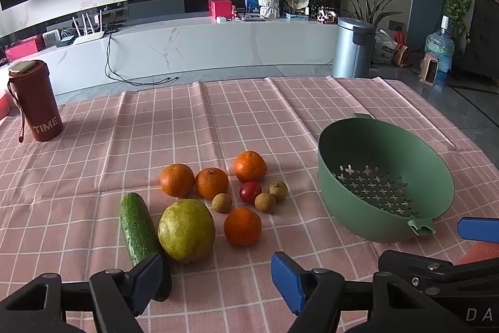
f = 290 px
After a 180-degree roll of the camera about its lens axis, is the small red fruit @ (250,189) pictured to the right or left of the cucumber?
left
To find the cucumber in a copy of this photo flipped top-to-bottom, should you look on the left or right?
left
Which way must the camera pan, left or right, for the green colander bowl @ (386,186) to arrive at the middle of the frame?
right
